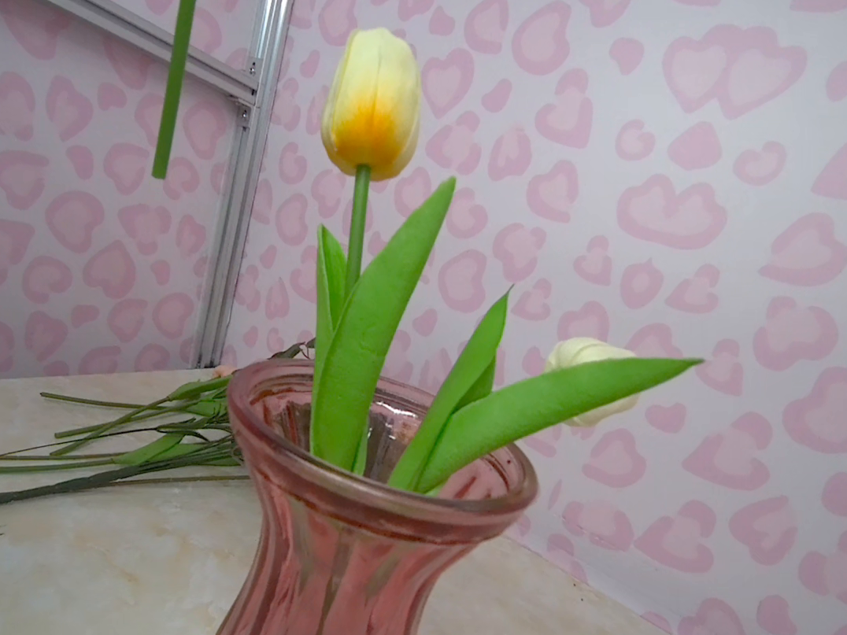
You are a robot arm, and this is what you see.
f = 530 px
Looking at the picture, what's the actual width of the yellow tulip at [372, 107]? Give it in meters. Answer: Roughly 0.031 m
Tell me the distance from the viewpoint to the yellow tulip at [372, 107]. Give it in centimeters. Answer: Roughly 17.2 cm
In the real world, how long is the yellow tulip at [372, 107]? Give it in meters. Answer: Roughly 0.045 m
